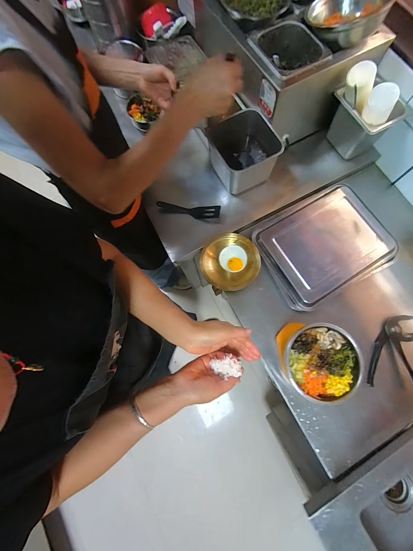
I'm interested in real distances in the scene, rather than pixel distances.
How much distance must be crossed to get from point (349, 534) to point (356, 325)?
473mm

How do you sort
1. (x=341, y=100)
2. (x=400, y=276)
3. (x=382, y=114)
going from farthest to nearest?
(x=400, y=276) → (x=341, y=100) → (x=382, y=114)

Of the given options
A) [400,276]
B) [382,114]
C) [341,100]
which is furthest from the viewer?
[400,276]

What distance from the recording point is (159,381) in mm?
383

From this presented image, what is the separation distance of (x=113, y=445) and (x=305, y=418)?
0.48 meters

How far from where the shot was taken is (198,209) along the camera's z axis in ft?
2.26

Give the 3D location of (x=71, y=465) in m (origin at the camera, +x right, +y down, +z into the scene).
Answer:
(-0.183, 0.259, 0.316)

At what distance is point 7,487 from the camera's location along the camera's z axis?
208 mm

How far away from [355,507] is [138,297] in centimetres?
68.6

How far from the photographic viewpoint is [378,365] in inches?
22.90

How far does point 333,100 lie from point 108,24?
30.77 inches

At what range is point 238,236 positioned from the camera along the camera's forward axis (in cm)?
67.1

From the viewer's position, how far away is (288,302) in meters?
0.63

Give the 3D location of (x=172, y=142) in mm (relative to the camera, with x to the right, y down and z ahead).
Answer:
(-56, -226, 377)

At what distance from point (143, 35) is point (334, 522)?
1.49m

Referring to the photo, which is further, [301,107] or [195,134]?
[195,134]

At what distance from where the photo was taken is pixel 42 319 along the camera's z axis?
247 millimetres

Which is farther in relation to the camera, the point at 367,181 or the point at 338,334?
the point at 367,181

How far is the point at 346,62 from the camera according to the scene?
21.14 inches

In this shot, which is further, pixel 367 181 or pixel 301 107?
pixel 367 181

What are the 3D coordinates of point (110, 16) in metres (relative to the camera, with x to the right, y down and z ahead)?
(-0.308, -0.846, 0.738)

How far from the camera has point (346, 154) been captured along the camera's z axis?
0.69 m

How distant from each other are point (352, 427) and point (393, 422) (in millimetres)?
109
